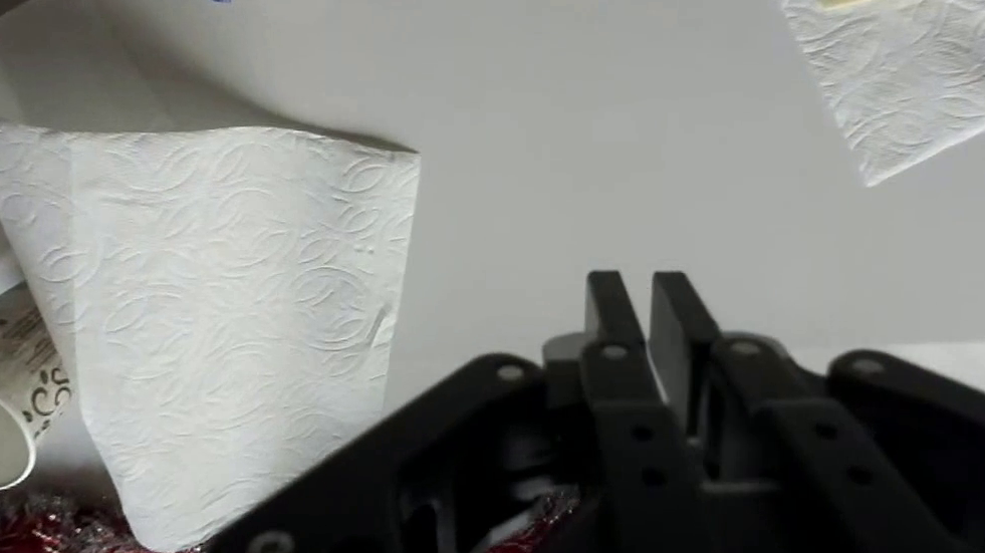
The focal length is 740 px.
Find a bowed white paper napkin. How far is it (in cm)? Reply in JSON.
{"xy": [226, 294], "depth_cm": 42.3}
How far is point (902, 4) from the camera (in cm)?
34.9
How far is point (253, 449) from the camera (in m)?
0.48
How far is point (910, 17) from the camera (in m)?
0.35
